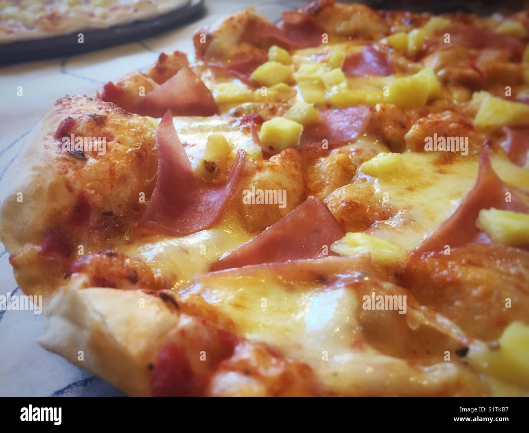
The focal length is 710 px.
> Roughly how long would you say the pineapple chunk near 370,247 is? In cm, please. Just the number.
2.1
